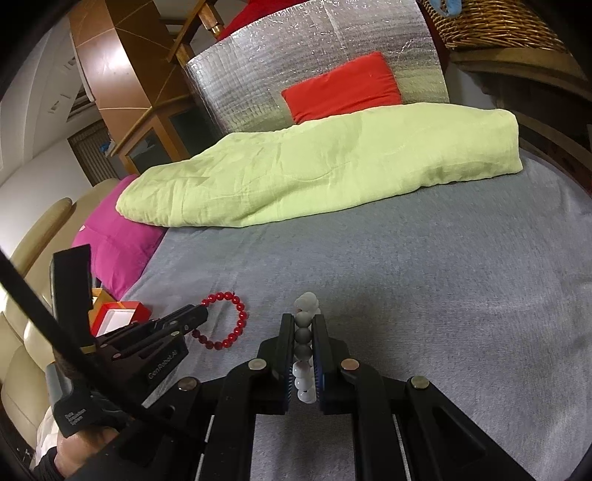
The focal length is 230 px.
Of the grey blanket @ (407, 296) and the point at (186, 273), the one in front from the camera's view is the grey blanket @ (407, 296).
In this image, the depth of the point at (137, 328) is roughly 17 centimeters.
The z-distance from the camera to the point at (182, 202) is 40 centimeters.
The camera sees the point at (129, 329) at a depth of 17 centimeters.
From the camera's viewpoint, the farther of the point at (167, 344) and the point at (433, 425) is the point at (167, 344).
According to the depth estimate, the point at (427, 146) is 25 centimeters from the camera.
